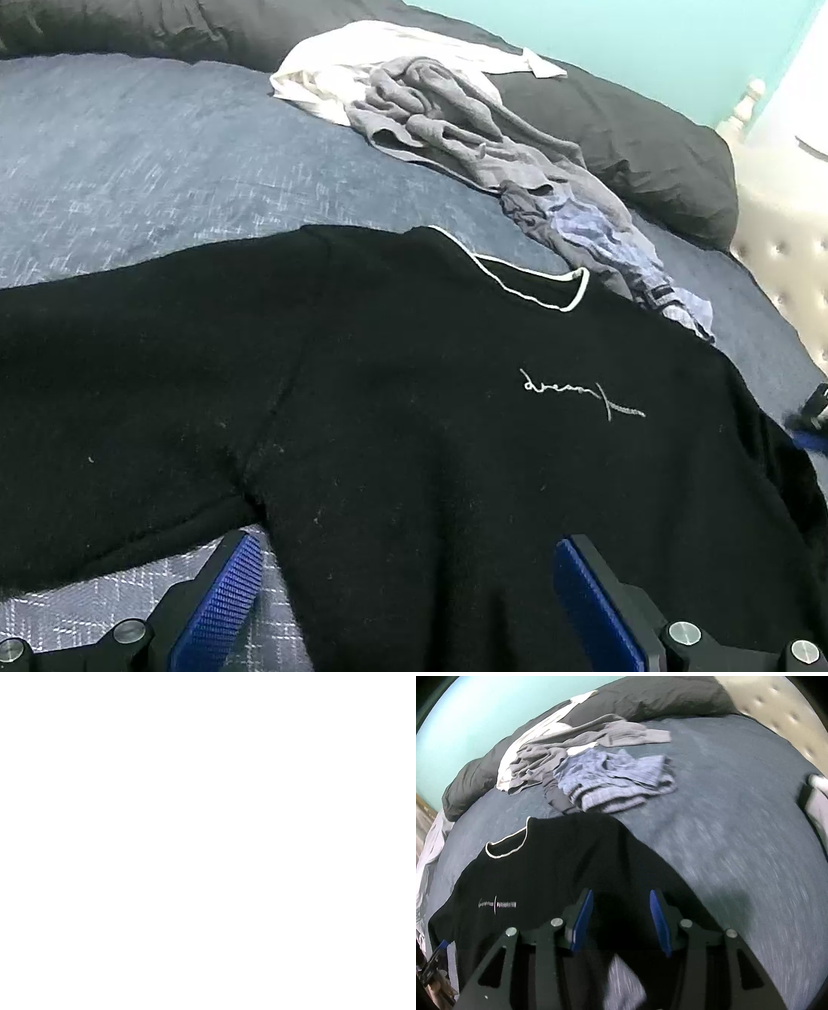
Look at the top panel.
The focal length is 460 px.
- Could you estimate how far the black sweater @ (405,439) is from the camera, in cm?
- 19.8 centimeters.
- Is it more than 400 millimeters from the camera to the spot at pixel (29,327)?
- No.
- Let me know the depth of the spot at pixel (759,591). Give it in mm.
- 221 millimeters.
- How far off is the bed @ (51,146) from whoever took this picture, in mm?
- 297 millimeters.
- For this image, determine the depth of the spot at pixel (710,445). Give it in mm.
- 321 millimeters.
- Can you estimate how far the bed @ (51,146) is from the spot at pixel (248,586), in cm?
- 42.4 centimeters.
